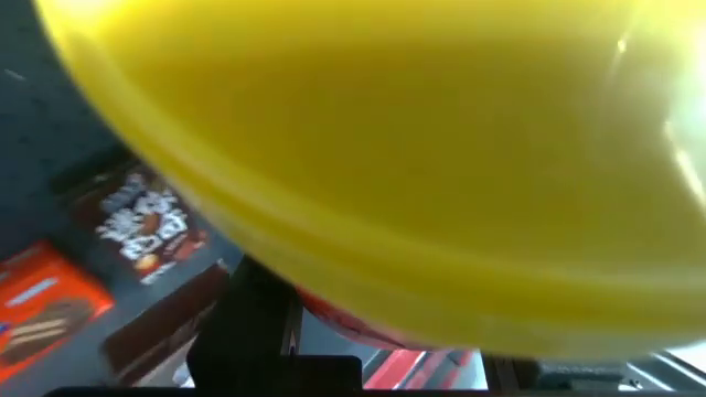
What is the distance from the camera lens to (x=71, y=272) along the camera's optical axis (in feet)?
1.085

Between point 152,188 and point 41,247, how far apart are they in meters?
0.105

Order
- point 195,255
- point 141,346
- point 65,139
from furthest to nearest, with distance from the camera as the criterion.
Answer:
point 195,255 > point 65,139 > point 141,346

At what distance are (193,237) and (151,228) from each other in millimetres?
56

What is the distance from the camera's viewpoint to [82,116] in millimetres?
314

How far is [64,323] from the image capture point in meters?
0.350

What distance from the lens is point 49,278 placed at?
31.7 centimetres

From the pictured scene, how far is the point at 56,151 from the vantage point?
1.028ft

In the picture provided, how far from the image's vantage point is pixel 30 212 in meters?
0.321

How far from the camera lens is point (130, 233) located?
13.86 inches

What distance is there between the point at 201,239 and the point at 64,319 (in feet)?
0.480

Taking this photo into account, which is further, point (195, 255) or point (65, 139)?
point (195, 255)

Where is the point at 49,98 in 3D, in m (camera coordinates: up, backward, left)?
(0.084, -0.290, 0.244)

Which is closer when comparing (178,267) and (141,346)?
(141,346)

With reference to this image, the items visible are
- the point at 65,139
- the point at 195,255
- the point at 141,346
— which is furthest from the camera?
the point at 195,255

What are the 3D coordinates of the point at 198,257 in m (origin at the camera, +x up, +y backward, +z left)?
(-0.065, -0.431, 0.184)

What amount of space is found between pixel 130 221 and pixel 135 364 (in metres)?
0.183

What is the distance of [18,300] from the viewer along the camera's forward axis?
12.09 inches

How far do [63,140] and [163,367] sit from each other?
0.757ft

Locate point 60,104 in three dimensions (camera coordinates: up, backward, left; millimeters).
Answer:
(81, -296, 241)

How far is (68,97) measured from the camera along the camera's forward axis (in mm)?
299

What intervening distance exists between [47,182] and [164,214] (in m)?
0.099
